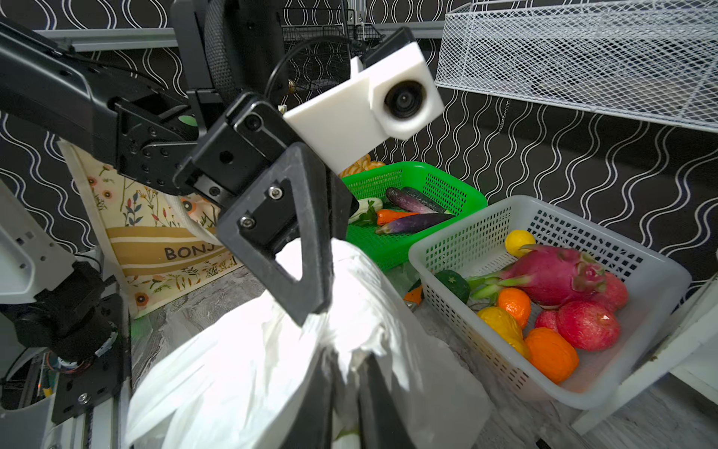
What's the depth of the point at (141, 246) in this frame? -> 39.2 cm
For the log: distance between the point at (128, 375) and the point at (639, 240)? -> 84.0 cm
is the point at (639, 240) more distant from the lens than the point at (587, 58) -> yes
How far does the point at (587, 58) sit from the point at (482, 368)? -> 41.1 cm
